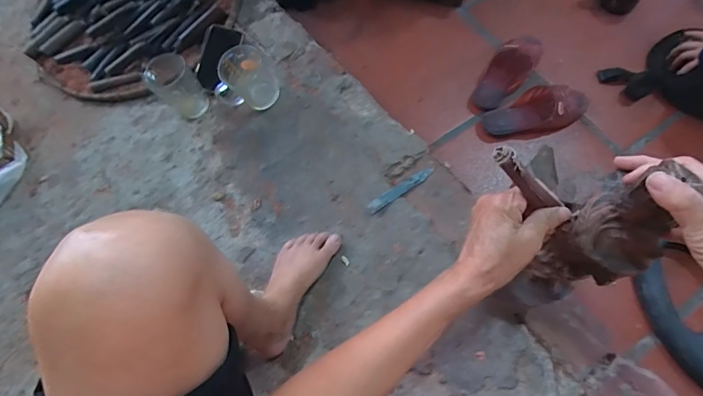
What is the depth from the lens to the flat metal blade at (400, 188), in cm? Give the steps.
Edge pixels: (368, 211), (433, 168)
Physical size across the view ≈ 14.3 cm
Apparent size = sqrt((433 - 368)^2 + (211 - 168)^2) = 78 px
Focal length ≈ 380 px
Depth = focal length * physical size / apparent size = 380 * 14.3 / 78 = 69.7 cm
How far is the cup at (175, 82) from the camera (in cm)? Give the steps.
Edge pixels: (154, 57), (197, 117)
Physical size across the view ≈ 15.0 cm
Apparent size = sqrt((197 - 154)^2 + (117 - 57)^2) = 74 px
Depth = focal length * physical size / apparent size = 380 * 15.0 / 74 = 77.0 cm
